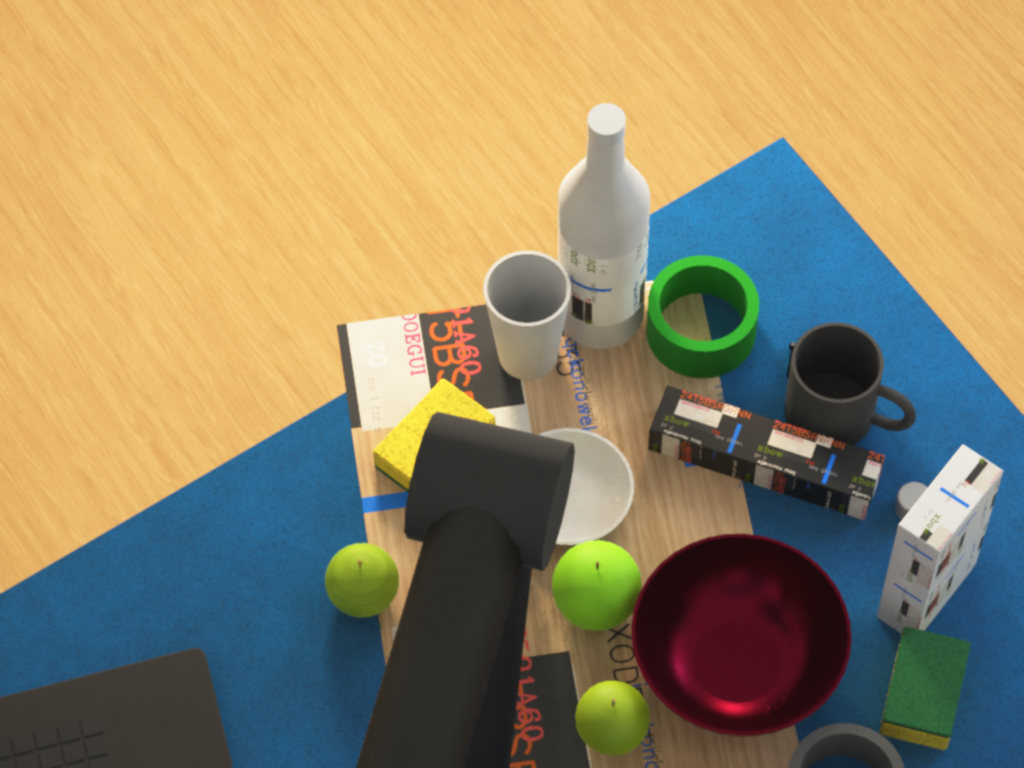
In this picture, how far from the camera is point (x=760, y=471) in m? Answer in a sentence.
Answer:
It's roughly 2.46 m from the lens.
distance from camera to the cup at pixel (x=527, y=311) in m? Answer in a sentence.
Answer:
It's 2.53 m away.
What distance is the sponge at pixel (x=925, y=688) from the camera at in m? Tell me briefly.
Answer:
Approximately 2.36 m.
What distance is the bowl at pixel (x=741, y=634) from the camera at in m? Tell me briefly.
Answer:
Approximately 2.41 m.
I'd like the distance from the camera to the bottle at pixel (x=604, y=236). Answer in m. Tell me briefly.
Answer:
Looks like 2.39 m.
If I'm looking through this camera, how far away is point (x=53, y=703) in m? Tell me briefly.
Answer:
Estimated at 2.38 m.
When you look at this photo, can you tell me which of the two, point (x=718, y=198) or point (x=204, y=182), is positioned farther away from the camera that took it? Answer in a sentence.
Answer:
Point (x=204, y=182) is the more distant one.
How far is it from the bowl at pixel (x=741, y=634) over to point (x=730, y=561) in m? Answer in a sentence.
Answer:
They're about 0.06 m apart.
